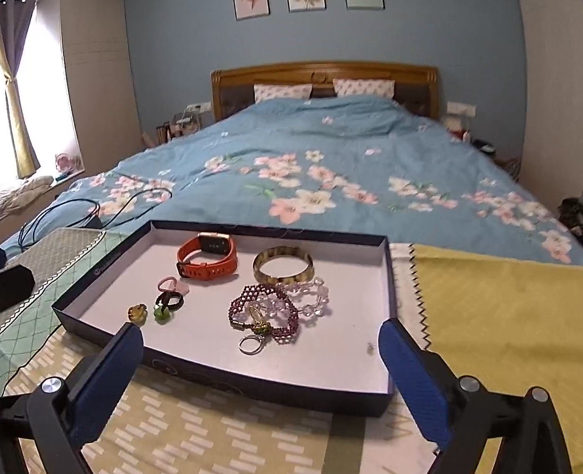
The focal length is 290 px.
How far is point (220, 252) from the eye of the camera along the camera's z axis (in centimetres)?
33.0

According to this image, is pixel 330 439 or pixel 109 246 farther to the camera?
pixel 109 246

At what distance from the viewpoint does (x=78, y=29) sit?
1504 mm

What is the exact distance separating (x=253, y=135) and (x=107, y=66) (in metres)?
2.080

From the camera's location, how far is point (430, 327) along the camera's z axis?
0.224 m

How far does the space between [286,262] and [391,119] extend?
5.229 ft

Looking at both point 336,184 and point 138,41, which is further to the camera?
point 138,41

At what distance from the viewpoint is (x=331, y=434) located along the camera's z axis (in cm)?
15.3

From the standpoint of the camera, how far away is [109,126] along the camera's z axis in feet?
7.154

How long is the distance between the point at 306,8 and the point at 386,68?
774 millimetres

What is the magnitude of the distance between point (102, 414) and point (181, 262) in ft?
0.776

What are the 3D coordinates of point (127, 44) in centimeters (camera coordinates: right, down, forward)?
(-157.6, -196.7, 210.9)

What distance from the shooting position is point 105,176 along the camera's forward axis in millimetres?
1001

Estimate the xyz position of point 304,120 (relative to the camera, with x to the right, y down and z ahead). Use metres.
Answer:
(0.083, -0.651, 1.555)

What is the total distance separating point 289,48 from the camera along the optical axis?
1.972m

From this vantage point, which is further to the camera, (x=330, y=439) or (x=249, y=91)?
(x=249, y=91)

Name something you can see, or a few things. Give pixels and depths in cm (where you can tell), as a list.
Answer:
- orange watch [208, 262]
- tortoiseshell bangle [282, 266]
- silver ring [249, 344]
- shallow dark-rimmed tray [209, 378]: 17.5 cm
- yellow-green pendant [138, 312]: 23.8 cm
- black ring [168, 299]

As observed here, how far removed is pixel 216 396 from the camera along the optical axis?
7.01 inches
